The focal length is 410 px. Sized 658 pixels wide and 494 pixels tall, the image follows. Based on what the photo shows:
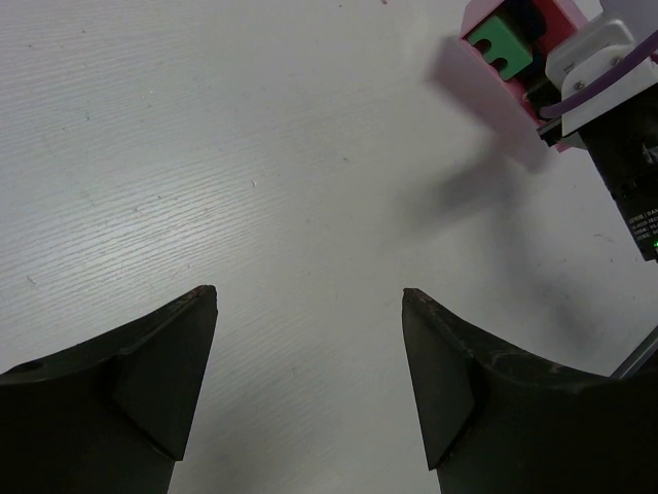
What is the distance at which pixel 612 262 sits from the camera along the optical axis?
496 millimetres

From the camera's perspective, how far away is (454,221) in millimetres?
405

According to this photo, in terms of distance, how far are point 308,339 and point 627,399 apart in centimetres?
28.9

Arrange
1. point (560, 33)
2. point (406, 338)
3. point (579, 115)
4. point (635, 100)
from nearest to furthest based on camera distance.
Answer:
point (406, 338) → point (579, 115) → point (635, 100) → point (560, 33)

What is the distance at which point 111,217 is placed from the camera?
11.07 inches

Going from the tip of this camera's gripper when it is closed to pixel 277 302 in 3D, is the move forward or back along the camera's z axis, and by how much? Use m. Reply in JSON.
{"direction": "forward", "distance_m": 0.169}

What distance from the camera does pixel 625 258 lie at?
508 millimetres

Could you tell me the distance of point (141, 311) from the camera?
27.9cm

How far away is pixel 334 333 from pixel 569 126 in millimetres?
222

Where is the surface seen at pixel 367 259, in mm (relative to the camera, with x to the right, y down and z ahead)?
(41, 8, 357)

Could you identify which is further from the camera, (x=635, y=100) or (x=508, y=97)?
(x=508, y=97)

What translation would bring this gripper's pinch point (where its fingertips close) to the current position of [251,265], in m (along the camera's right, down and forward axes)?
(-0.049, -0.006, 0.166)

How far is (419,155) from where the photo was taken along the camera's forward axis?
40.1 cm

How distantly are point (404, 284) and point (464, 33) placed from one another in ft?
0.775

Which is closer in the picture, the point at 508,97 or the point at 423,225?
the point at 423,225

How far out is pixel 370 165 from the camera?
375mm

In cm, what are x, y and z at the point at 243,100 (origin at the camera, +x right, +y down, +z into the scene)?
(-6.5, -12.5, 33.5)

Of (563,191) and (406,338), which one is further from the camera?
(563,191)

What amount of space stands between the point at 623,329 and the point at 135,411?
57.1 centimetres

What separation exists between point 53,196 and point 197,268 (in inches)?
4.17

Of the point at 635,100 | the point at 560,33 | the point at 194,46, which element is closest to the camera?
the point at 635,100

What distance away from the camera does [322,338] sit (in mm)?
329

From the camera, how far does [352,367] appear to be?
335 mm

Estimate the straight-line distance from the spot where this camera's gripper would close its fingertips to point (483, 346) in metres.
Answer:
0.073

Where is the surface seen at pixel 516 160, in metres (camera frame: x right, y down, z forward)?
(0.222, -0.103, 0.456)

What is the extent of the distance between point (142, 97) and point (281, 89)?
0.374 ft

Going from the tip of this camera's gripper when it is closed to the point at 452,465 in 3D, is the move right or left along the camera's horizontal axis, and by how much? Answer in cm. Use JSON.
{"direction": "right", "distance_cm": 3.5}
